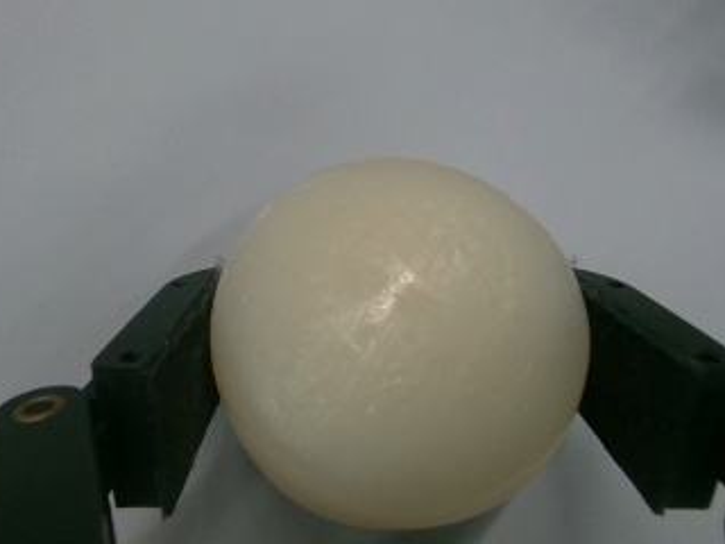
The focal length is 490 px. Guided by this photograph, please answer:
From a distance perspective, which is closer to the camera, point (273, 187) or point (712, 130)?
point (273, 187)

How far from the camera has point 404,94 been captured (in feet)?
0.484

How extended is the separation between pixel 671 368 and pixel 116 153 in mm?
134

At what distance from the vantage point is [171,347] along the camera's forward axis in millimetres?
69

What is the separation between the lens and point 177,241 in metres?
0.120

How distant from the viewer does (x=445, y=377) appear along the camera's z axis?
67 millimetres

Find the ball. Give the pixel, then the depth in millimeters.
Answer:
(399, 341), 68 millimeters

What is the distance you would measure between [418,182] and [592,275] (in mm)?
39

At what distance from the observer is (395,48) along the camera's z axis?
15.6 cm

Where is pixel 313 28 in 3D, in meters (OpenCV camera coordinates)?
(-0.016, -0.079, 0.157)

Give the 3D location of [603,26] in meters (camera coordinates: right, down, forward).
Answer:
(0.080, -0.082, 0.167)

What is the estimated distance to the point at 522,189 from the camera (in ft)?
0.443

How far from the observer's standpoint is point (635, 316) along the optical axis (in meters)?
0.079

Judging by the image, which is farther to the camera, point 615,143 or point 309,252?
point 615,143

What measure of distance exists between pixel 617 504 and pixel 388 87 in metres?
0.121

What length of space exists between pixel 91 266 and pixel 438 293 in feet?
0.293

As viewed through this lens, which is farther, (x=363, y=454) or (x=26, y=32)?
(x=26, y=32)

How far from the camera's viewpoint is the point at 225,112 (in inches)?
5.49
